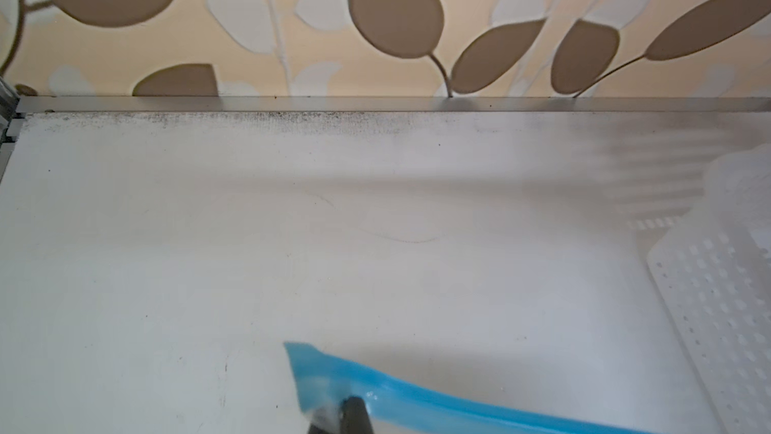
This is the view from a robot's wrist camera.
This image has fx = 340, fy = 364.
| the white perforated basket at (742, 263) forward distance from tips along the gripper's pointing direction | 12 cm |
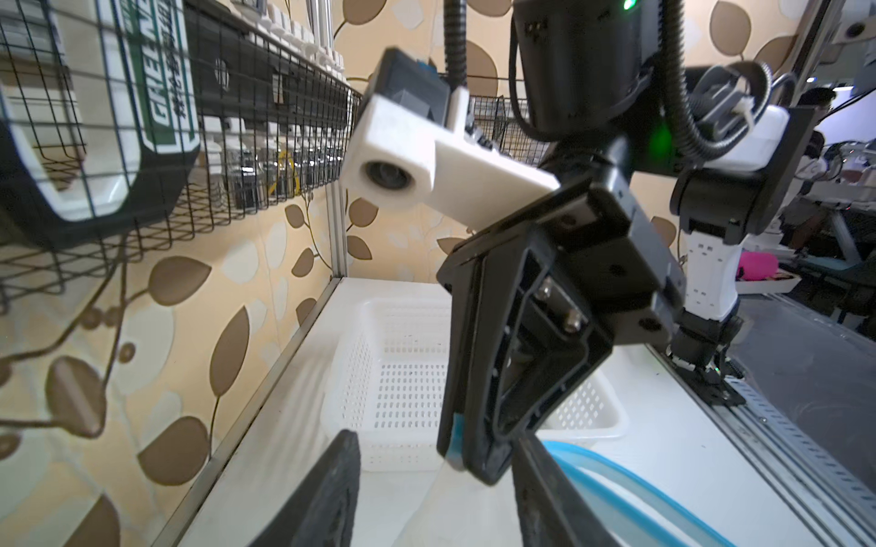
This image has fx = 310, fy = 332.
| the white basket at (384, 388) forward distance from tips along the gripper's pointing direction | 30 cm |
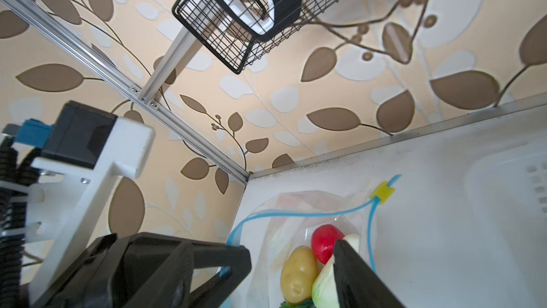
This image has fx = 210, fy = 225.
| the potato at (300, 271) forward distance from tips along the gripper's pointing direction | 16 cm |
